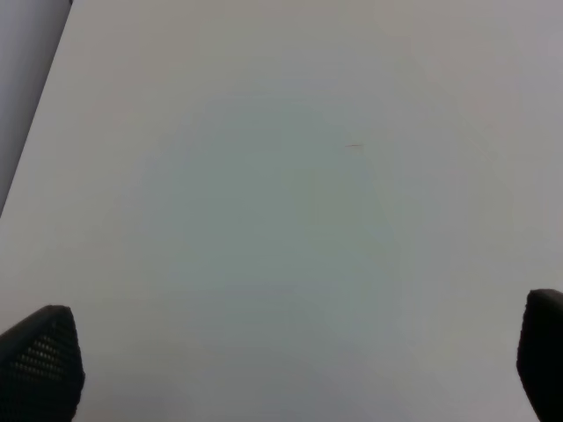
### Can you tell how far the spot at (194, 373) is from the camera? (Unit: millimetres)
roughly 360 millimetres

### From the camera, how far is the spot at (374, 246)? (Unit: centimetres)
roughly 39.9 centimetres

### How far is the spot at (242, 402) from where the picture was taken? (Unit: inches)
roughly 13.7 inches

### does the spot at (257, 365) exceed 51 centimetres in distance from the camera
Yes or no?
no

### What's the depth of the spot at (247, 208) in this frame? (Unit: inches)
roughly 16.8 inches

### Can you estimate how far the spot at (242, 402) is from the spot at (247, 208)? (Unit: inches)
roughly 5.8 inches

